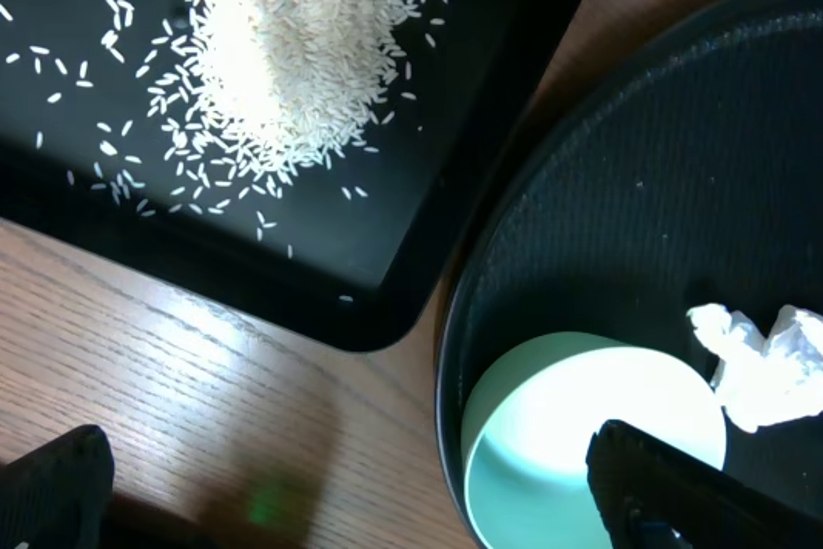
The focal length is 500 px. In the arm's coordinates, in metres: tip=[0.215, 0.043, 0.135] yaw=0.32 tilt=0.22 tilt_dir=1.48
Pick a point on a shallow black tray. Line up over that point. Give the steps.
Shallow black tray: at (665, 215)
Going straight down, the gripper lands at: (323, 265)
Gap right in the image ≈ 0.165 m
Gap up in the image ≈ 0.024 m
Image right, in the arm's axes = (cos(yaw), sin(yaw)) = (cos(0.32), sin(0.32)) = (0.949, 0.315)
Image up, in the arm's axes = (-sin(yaw), cos(yaw)) = (-0.315, 0.949)
Move = gap right × image right + gap up × image up = 0.165 × (0.949, 0.315) + 0.024 × (-0.315, 0.949) = (0.149, 0.075) m
Target = tip + move = (0.215, 0.043) + (0.149, 0.075) = (0.364, 0.118) m
Distance to move = √(0.149² + 0.075²) = 0.167 m
Lined up to begin with (within 0.02 m)? 0.167 ≥ 0.02, so no
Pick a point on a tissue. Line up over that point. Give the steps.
Tissue: at (774, 381)
Going straight down, the gripper lands at: (323, 265)
Gap right in the image ≈ 0.229 m
Gap up in the image ≈ -0.059 m
Image right, in the arm's axes = (cos(yaw), sin(yaw)) = (cos(0.32), sin(0.32)) = (0.949, 0.315)
Image up, in the arm's axes = (-sin(yaw), cos(yaw)) = (-0.315, 0.949)
Move = gap right × image right + gap up × image up = 0.229 × (0.949, 0.315) + (-0.059) × (-0.315, 0.949) = (0.236, 0.016) m
Target = tip + move = (0.215, 0.043) + (0.236, 0.016) = (0.451, 0.059) m
Distance to move = √(0.236² + 0.016²) = 0.237 m
Lined up to begin with (within 0.02 m)? 0.237 ≥ 0.02, so no
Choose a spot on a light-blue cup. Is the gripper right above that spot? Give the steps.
Light-blue cup: at (575, 380)
Going straight down, the gripper lands at: (323, 265)
Gap right in the image ≈ 0.125 m
Gap up in the image ≈ -0.057 m
Image right, in the arm's axes = (cos(yaw), sin(yaw)) = (cos(0.32), sin(0.32)) = (0.949, 0.315)
Image up, in the arm's axes = (-sin(yaw), cos(yaw)) = (-0.315, 0.949)
Move = gap right × image right + gap up × image up = 0.125 × (0.949, 0.315) + (-0.057) × (-0.315, 0.949) = (0.137, -0.015) m
Target = tip + move = (0.215, 0.043) + (0.137, -0.015) = (0.352, 0.028) m
Distance to move = √(0.137² + (-0.015)²) = 0.138 m
Lined up (within 0.02 m)? 0.138 ≥ 0.02, so no
